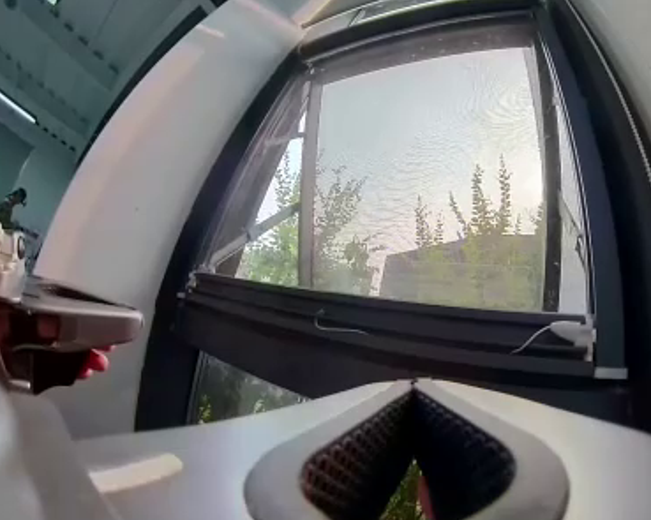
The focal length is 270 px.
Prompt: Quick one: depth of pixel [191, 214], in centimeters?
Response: About 58.4 centimeters

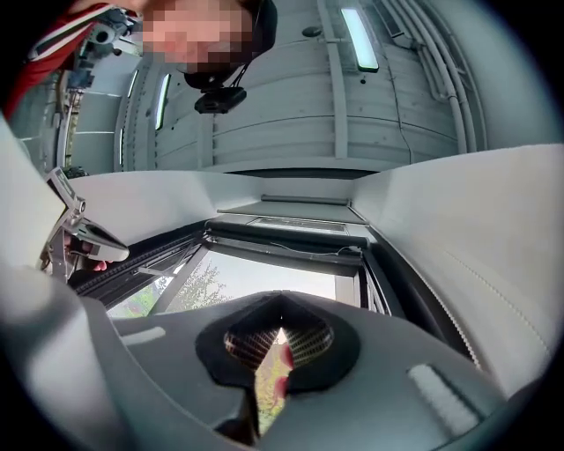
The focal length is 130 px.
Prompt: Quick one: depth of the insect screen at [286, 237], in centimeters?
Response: About 48.5 centimeters

